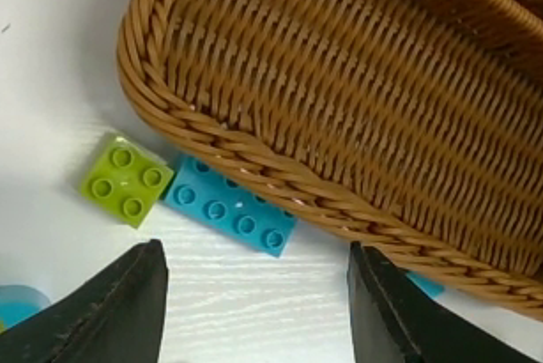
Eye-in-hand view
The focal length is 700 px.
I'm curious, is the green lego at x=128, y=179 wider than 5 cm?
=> no
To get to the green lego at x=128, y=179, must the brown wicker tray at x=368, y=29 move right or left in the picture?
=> left
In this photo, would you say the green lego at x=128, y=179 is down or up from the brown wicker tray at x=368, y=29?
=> down
